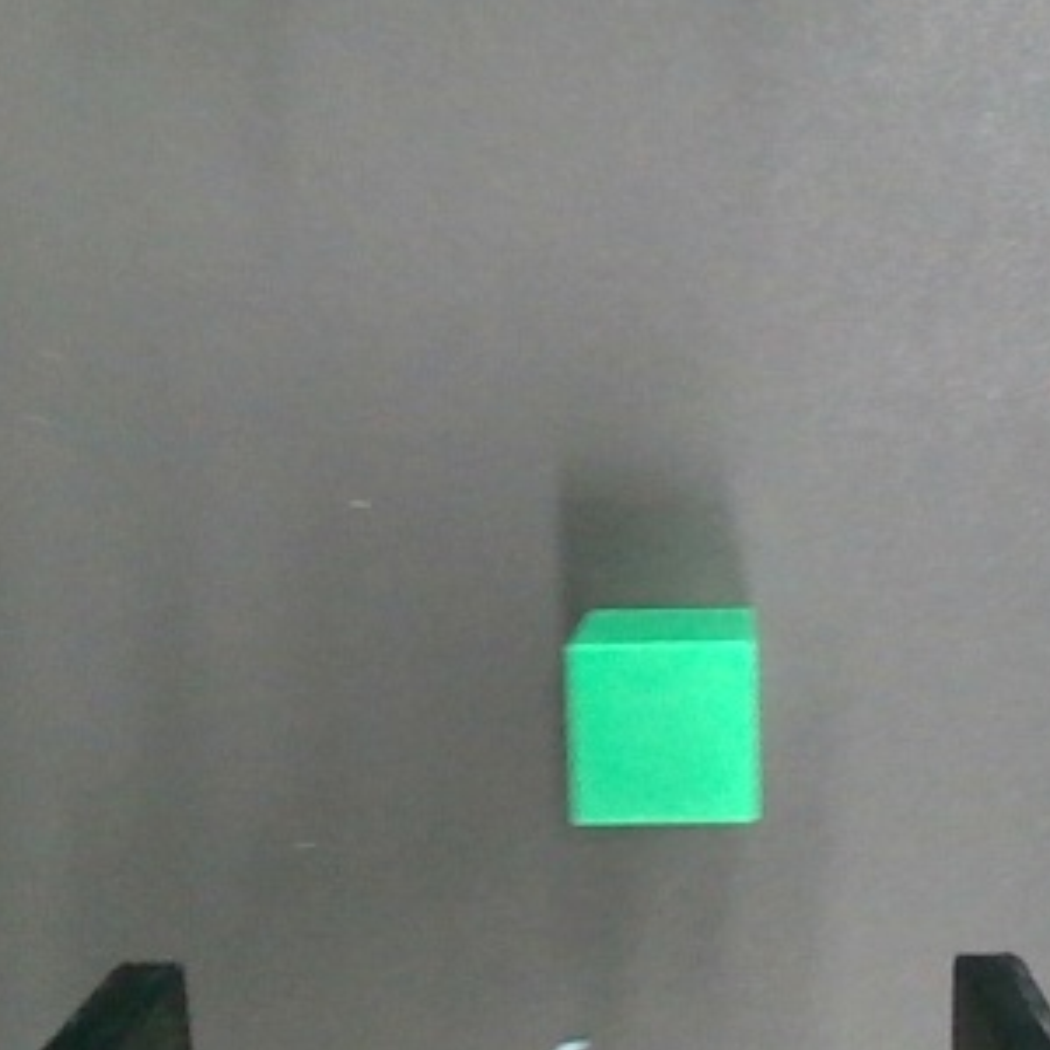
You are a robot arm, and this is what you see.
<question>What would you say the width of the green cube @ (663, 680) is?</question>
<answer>0.035 m</answer>
